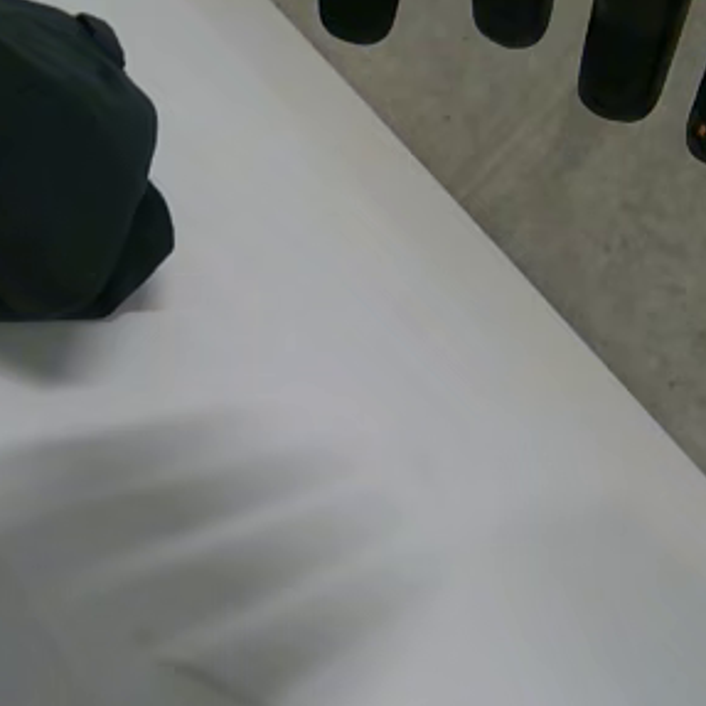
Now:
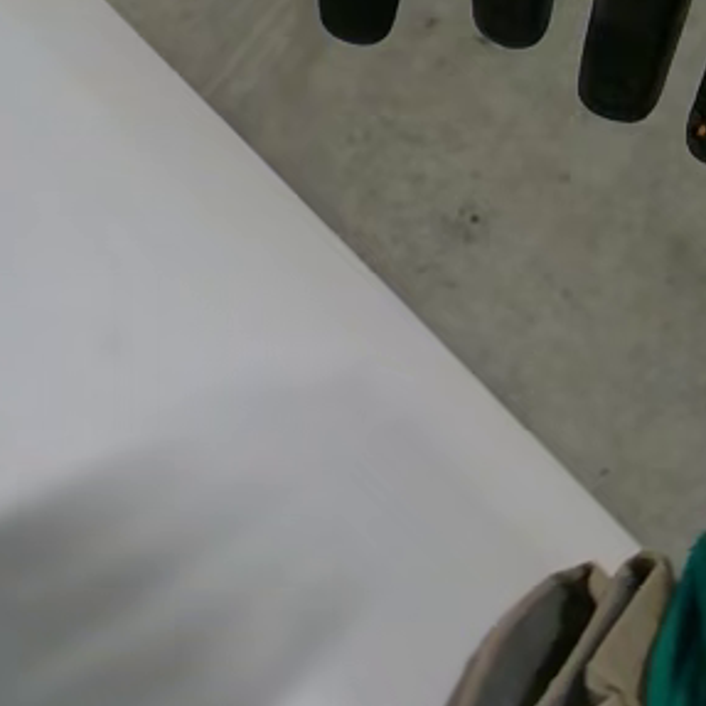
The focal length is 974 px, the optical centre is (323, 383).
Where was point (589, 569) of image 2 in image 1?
out of view
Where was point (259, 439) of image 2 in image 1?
[551, 574]
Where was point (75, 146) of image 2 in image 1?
[362, 258]
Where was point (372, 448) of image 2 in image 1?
[649, 584]
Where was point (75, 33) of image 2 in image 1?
[346, 138]
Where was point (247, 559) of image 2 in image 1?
out of view
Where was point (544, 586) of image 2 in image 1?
out of view
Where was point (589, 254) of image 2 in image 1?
out of view
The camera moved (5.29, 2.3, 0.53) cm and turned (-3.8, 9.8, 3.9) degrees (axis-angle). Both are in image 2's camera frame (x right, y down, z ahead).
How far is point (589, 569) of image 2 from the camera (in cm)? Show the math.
Match in image 1: out of view, so can't triangulate
Estimated depth ≈ 41.7 cm
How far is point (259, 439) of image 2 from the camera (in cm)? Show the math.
Match in image 1: (551, 574)
Lens distortion: small
Without the rotation = (551, 574) rotated by (3.8, -9.8, -3.9) degrees = (389, 494)
Parallax in x = 389 - 259 = 130 px
Pixels from centre = 389 - 323 = 66 px
Depth = (focal length × move right - pixels from centre × move ahead) / parallax = (974 × 5.29 - 66 × 0.53) / 130 = (5152.46 - 34.98) / 130 = 5117.48 / 130 = 39.4 cm
